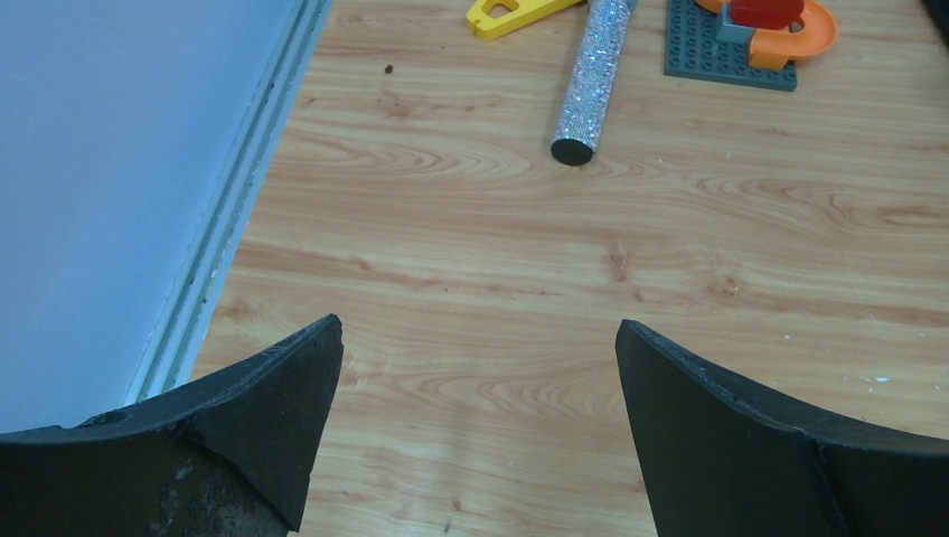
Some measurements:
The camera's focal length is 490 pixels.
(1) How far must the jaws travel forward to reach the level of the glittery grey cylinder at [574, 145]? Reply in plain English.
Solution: Looking down the gripper's axis, the fingertips are behind the glittery grey cylinder at [574, 145] by 0.270 m.
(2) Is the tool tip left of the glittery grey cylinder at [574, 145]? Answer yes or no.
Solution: yes
